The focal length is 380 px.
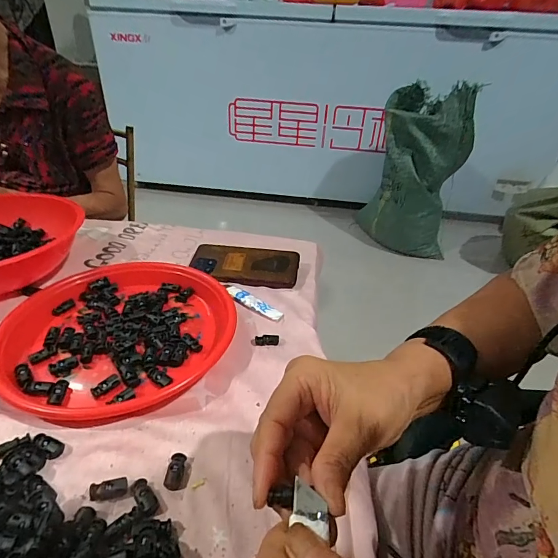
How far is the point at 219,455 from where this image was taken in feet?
1.08

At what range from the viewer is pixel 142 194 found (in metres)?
2.21

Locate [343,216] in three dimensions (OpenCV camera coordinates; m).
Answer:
(0.350, -0.344, 2.063)

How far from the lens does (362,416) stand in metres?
0.23

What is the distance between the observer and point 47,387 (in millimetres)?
375

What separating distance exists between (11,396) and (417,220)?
1543 millimetres

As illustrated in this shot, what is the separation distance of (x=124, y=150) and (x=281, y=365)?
33.41 inches

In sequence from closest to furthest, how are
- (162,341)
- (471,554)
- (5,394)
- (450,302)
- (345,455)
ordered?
(345,455) → (471,554) → (5,394) → (162,341) → (450,302)

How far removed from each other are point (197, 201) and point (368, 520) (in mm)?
2083

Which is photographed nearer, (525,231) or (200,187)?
(525,231)

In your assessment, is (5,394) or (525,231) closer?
(5,394)

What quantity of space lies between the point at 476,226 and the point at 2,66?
207.2 centimetres

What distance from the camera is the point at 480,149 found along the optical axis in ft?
5.65

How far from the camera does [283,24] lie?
174.6cm

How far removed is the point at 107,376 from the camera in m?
0.40

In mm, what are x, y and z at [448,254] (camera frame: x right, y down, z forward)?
(811, -119, 1804)

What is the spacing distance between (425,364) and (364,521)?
153 mm

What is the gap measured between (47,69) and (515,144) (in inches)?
72.47

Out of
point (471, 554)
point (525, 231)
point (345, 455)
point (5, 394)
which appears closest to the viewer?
point (345, 455)

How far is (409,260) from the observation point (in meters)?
1.72

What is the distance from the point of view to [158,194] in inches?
86.43

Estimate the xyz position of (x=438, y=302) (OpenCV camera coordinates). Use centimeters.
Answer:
(71.9, 10.7, 170.5)

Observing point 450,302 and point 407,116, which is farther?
point 450,302
